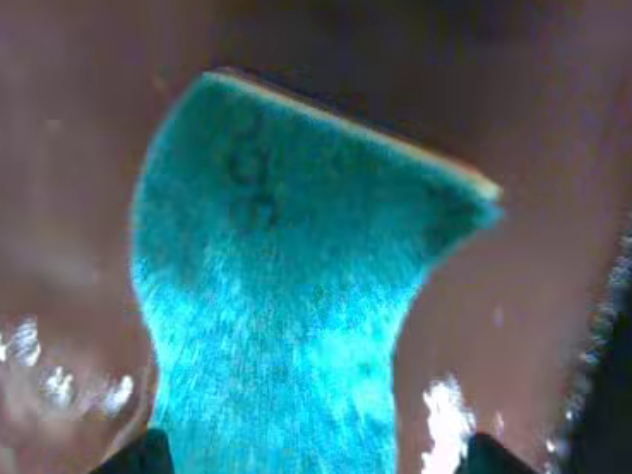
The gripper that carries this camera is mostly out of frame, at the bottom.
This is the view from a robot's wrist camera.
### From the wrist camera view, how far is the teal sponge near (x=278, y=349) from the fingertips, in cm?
It measures 4 cm.

